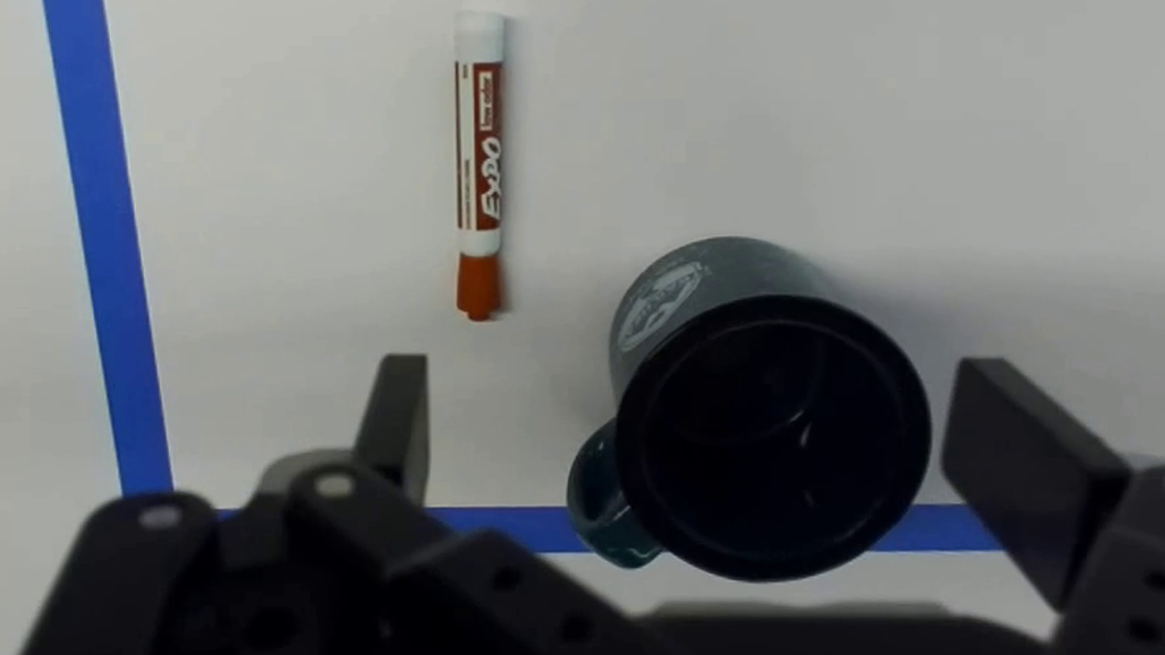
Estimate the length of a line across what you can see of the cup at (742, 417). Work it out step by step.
Physical span ≈ 10.6 cm
Edges: (612, 380), (926, 469)
Apparent span = √((926 − 612)² + (469 − 380)²) = 326 px
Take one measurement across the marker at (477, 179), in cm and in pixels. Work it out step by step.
Physical span ≈ 12.1 cm
Edges: (476, 320), (480, 12)
Apparent span = √((480 − 476)² + (320 − 12)²) = 308 px
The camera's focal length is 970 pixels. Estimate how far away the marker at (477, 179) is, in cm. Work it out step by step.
Distance = focal length × physical span / apparent span = 970 × 12.1 / 308 = 38.1 cm
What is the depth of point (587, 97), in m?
0.376
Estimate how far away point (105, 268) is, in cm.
40.5
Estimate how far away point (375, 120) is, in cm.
38.2
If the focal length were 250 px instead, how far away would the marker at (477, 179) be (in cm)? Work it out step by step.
Distance = focal length × physical span / apparent span = 250 × 12.1 / 308 = 9.8 cm
